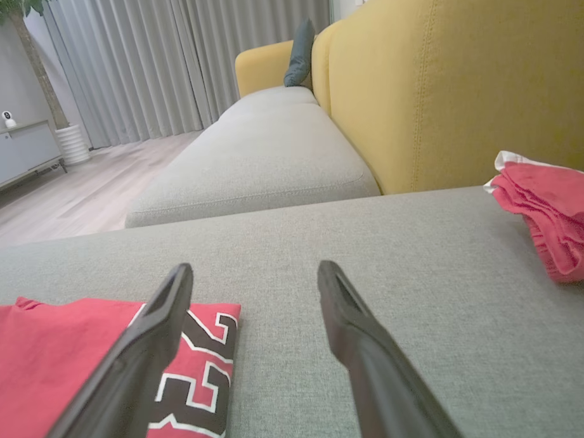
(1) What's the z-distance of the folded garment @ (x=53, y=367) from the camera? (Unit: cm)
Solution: Close to 17 centimetres.
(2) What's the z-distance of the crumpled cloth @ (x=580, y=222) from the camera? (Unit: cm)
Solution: Close to 22 centimetres.
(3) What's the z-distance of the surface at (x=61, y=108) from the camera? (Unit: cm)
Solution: Close to 301 centimetres.
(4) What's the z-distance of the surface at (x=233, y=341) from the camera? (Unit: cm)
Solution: Close to 21 centimetres.
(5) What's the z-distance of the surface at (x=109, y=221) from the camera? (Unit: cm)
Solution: Close to 153 centimetres.
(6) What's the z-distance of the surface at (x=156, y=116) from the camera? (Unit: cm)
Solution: Close to 370 centimetres.
